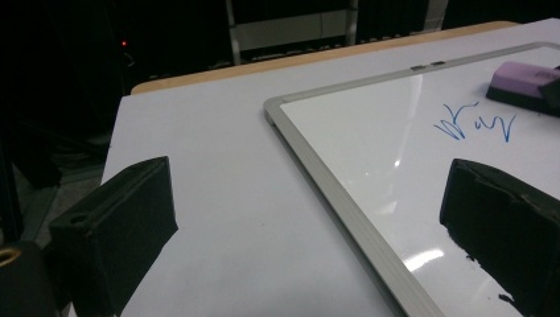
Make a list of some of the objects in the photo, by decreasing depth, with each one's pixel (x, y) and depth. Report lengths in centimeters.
purple whiteboard eraser: [515, 83], 28.8 cm
whiteboard: [381, 151], 25.1 cm

